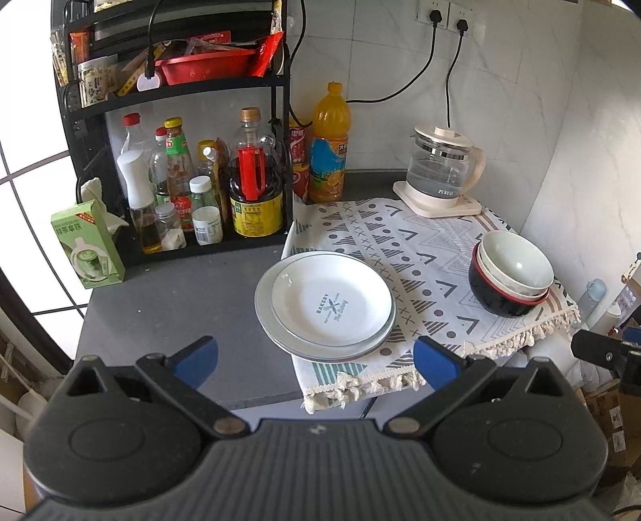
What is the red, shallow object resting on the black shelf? It is a red plastic basket or tray holding small items.
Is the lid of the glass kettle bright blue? No, it is cream-coloured.
What is the depth value of the spot at pixel (x=119, y=338)? About 0.40 m.
which is nearer, the spot at pixel (x=231, y=283) or the spot at pixel (x=375, y=493) The spot at pixel (x=375, y=493).
is the orange juice bottle at (x=329, y=144) closer than 1 m to the camera
Reply YES or NO. YES.
Distance of the patterned cloth at (x=421, y=256) from the lens? About 0.57 m.
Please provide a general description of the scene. The photo shows a kitchen corner with a grey countertop and pale marble-look walls. A black rack holds assorted bottles and packets, while plates, stacked bowls and a glass kettle stand nearby, partly on a fringed patterned cloth. A dark gripper with blue-tipped parts occupies the foreground.
